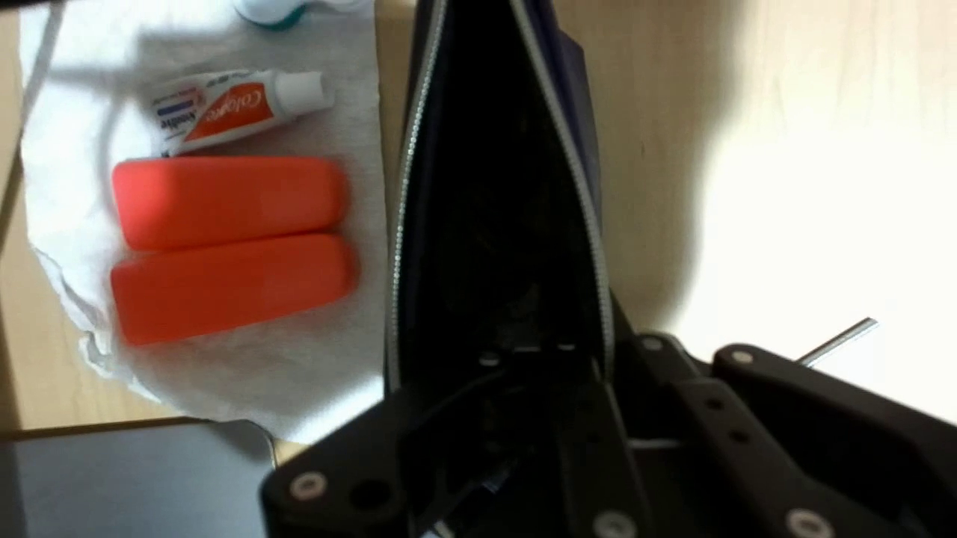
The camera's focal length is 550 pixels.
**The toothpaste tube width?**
30 millimeters

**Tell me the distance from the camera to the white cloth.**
276 millimeters

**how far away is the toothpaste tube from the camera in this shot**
254 millimeters

